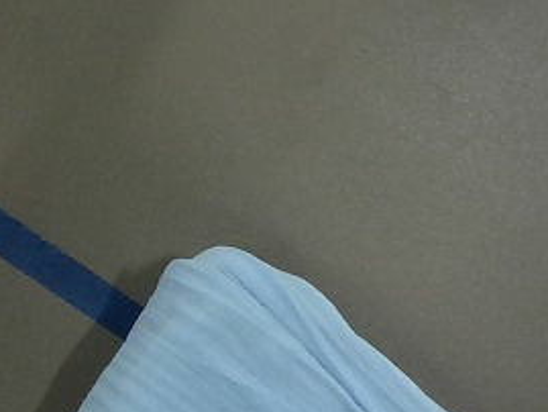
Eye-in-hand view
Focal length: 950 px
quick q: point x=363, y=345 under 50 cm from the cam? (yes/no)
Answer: Yes
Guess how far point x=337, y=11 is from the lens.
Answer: 28.0 cm
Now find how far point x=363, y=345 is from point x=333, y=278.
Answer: 2.1 cm
